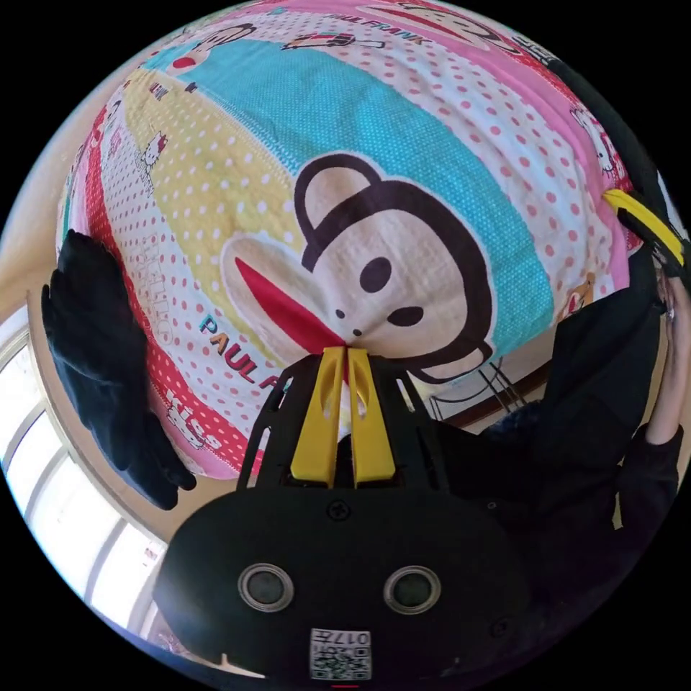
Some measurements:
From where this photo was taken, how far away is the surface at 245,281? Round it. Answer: 14 centimeters
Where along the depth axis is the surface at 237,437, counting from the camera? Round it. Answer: 23 centimeters
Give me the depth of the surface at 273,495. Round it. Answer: 5 centimeters
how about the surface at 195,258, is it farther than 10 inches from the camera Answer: no
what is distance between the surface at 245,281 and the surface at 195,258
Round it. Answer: 6 centimeters
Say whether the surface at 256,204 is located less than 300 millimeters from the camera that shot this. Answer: yes
